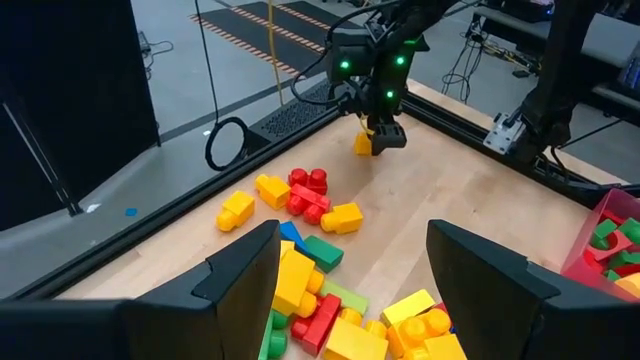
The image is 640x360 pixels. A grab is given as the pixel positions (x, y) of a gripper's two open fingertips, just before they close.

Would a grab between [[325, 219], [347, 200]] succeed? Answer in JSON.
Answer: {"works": false, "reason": "finger_hits_object"}

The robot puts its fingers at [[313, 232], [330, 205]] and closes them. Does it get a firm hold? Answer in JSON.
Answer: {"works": true}

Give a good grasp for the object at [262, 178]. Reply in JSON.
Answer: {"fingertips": [[251, 186], [291, 219]]}

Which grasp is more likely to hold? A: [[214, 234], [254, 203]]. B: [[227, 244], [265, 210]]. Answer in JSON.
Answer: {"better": "A", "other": "slips"}

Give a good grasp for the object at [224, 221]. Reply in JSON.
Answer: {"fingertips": [[220, 203], [250, 228]]}

